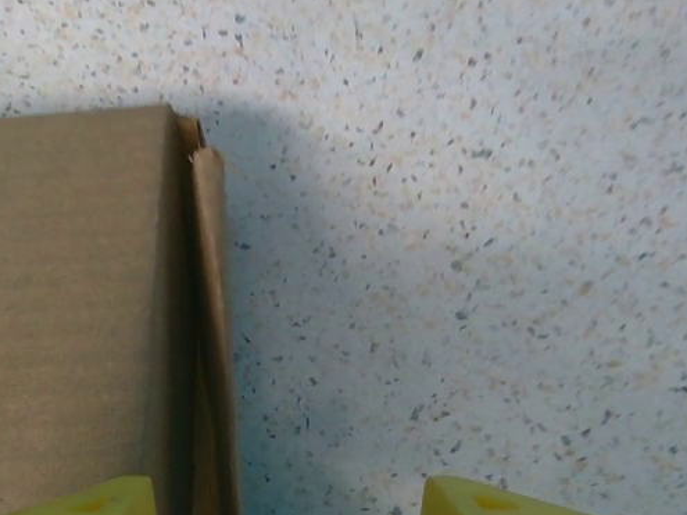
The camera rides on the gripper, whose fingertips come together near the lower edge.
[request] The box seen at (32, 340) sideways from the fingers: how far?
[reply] left: 5.8 cm
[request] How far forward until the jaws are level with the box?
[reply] ~3.8 cm
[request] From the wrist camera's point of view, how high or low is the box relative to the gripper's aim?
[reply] up: 1.0 cm
